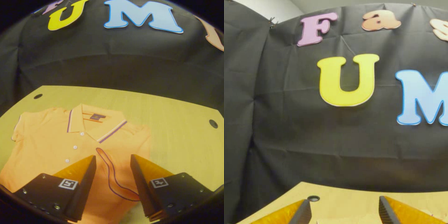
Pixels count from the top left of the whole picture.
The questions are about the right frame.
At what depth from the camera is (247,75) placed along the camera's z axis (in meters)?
1.015

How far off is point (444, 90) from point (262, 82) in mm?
1216

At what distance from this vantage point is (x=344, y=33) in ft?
3.053

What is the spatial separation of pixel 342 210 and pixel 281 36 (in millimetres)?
1484

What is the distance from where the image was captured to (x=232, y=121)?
0.853m

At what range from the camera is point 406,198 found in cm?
51.7

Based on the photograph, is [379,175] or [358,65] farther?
[358,65]

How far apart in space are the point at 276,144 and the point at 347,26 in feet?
3.484

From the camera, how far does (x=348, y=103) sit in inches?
32.14

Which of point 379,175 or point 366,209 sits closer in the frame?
point 366,209

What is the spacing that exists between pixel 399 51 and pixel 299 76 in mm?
648

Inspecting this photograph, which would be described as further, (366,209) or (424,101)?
(424,101)

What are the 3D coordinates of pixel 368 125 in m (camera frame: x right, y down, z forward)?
(0.167, 0.075, 0.752)

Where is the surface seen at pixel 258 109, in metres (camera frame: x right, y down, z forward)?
(-0.564, -0.036, 0.989)

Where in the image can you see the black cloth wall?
(232, 115)

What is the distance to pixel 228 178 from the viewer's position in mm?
704

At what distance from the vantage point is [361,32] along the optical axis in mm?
897

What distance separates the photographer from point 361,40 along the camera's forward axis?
2.895ft
